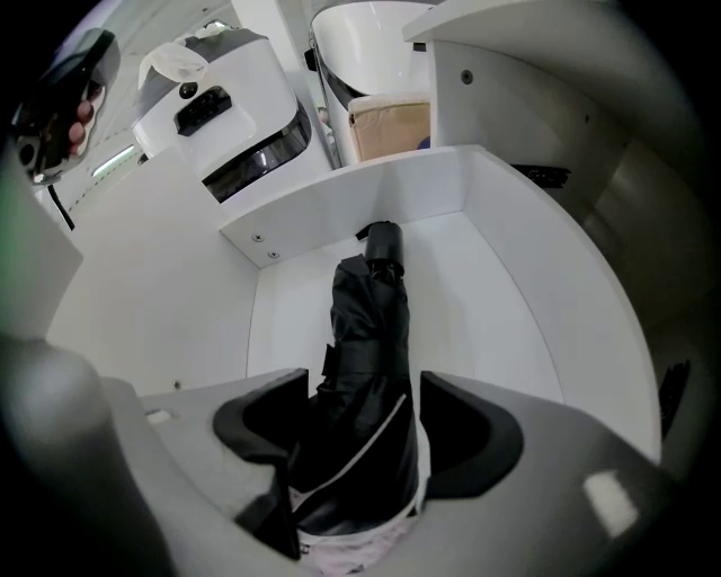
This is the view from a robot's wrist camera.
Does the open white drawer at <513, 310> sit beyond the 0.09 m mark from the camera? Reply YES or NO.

YES

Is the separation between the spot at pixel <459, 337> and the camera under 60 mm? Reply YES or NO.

NO

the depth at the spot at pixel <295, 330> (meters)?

0.179 m

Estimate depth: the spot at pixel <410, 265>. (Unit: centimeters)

18.2 cm

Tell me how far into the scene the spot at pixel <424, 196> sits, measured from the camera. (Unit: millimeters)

178 mm

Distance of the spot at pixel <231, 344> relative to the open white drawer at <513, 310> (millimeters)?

306 mm

